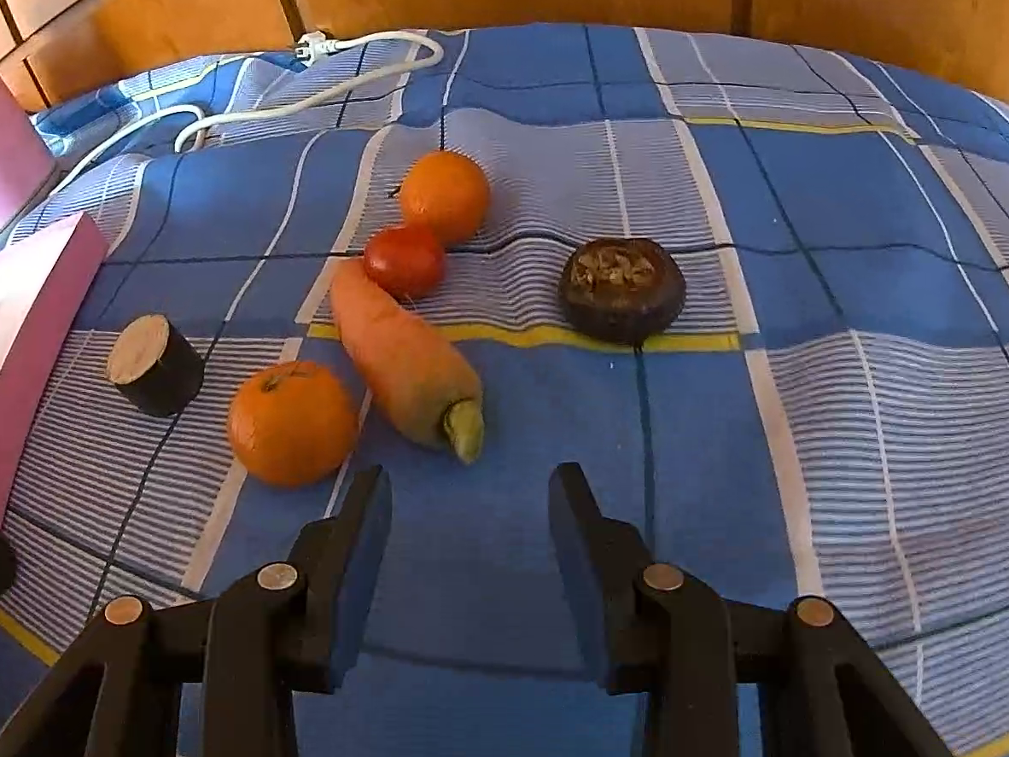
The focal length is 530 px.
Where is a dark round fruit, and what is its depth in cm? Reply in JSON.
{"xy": [621, 292], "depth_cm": 16.3}
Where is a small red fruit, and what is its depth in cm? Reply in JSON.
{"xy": [405, 262], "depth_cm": 19.4}
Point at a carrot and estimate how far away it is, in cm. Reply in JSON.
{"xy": [408, 364], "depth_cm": 15.0}
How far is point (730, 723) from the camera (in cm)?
4.5
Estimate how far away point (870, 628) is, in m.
0.090
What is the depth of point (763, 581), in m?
0.108
